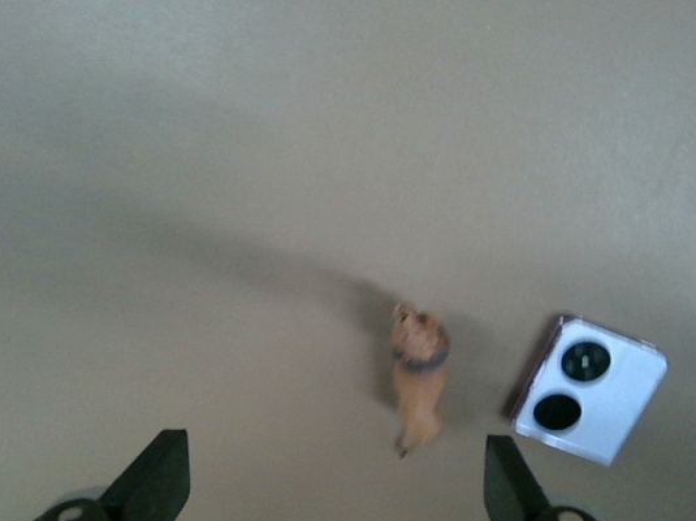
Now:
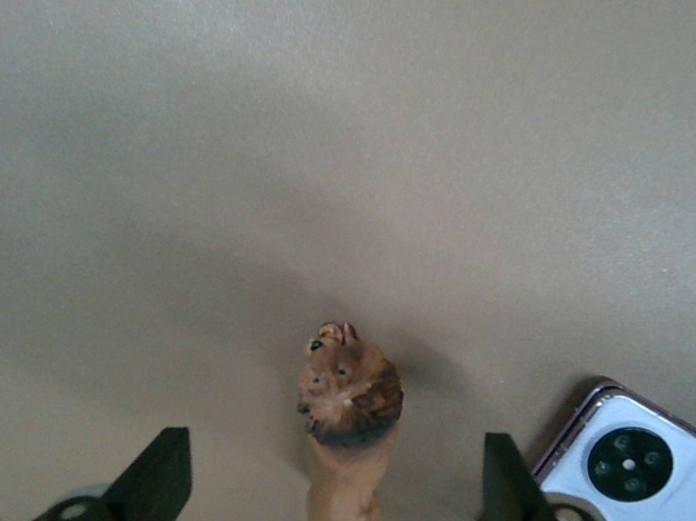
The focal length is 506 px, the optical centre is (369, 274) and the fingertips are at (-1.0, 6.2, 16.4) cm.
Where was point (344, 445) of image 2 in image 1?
[421, 371]
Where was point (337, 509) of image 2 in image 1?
[420, 411]
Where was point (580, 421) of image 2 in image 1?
[554, 340]
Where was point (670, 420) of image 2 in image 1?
[608, 331]
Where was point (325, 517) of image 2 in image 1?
[414, 417]
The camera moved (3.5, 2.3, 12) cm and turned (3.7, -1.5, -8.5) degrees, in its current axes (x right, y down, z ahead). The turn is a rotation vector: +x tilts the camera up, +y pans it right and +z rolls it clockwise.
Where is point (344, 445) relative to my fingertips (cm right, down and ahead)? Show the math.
In image 1: (421, 371)
Lens distortion: small
With the camera's turn undone = (421, 371) rotated by (-3.7, 1.5, 8.5) degrees = (418, 413)
Shift in x = 418 - 344 = 74 px
Pixels from centre = 418 - 369 = 49 px
Depth = (focal length * move right - pixels from centre * move ahead) / shift = (506 * 3.5 - 49 * 12) / 74 = (1771 - 588) / 74 = 1183 / 74 = 16.0 cm
Right of the camera = (x - centre x) * depth / focal length = (344 - 369) * 16.0 / 506 = -0.8 cm
Down from the camera = (y - centre y) * depth / focal length = (445 - 274) * 16.0 / 506 = 5.4 cm
From the fingertips = (right, down, depth) - fingertips = (-0.8, 5.4, 16.0) - (-1.0, 6.2, 16.4) = (0.2, -0.8, -0.4) cm
Would closing now pinch that exact spot? yes
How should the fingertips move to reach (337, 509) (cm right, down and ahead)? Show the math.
In image 1: (420, 411)
Lens distortion: small
With the camera's turn undone = (420, 411) rotated by (-3.7, 1.5, 8.5) degrees = (411, 454)
Shift in x = 411 - 337 = 74 px
Pixels from centre = 411 - 369 = 42 px
Depth = (focal length * move right - pixels from centre * move ahead) / shift = (506 * 3.5 - 42 * 12) / 74 = (1771 - 504) / 74 = 1267 / 74 = 17.1 cm
Right of the camera = (x - centre x) * depth / focal length = (337 - 369) * 17.1 / 506 = -1.1 cm
Down from the camera = (y - centre y) * depth / focal length = (509 - 274) * 17.1 / 506 = 7.9 cm
From the fingertips = (right, down, depth) - fingertips = (-1.1, 7.9, 17.1) - (-1.0, 6.2, 16.4) = (-0.1, 1.7, 0.7) cm
Would closing now pinch that exact spot? no
